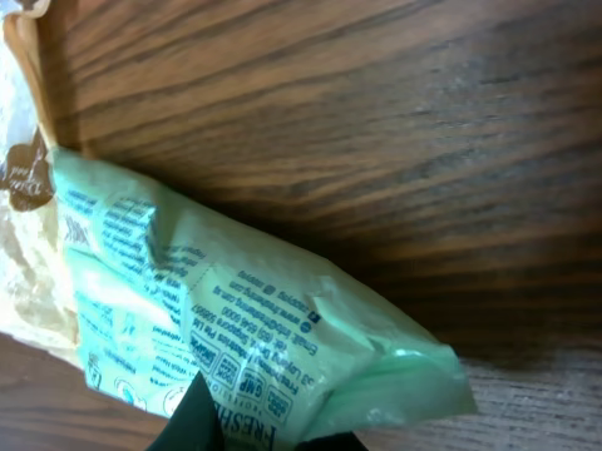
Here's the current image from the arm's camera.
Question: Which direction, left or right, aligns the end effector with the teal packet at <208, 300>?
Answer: I'd say left.

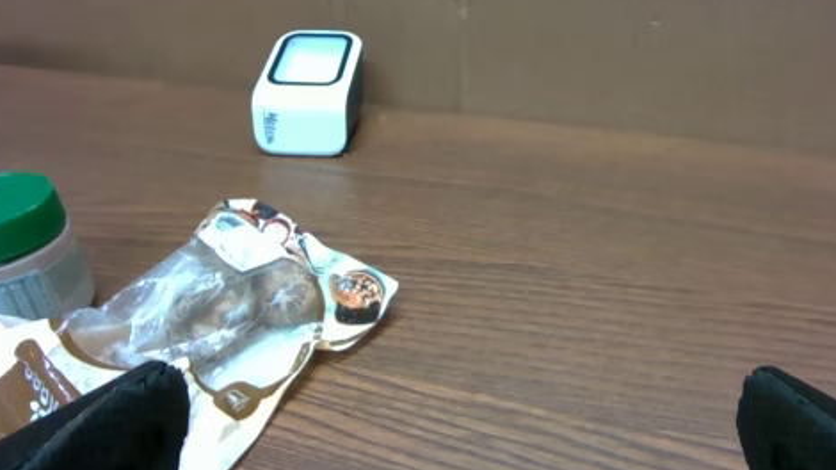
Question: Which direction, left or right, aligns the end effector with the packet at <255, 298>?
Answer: I'd say left.

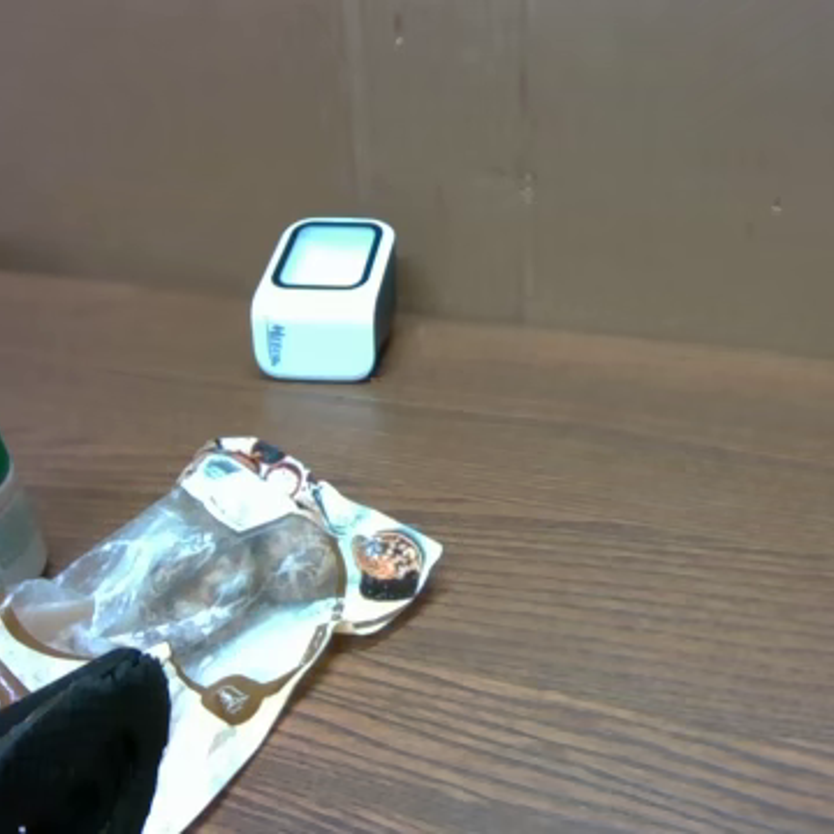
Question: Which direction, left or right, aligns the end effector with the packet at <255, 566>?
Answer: I'd say left.

